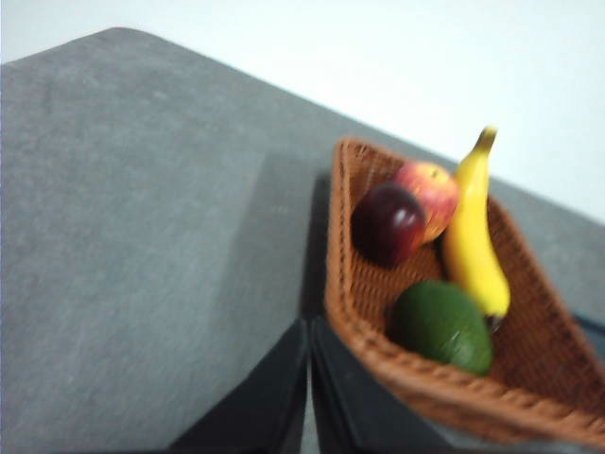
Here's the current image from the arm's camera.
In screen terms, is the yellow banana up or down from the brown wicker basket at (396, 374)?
Up.
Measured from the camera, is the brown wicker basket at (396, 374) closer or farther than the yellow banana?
Closer.
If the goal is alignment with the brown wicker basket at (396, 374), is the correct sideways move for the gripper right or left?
Right.
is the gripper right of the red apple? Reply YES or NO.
NO.
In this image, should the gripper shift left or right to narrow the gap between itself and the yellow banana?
Right.
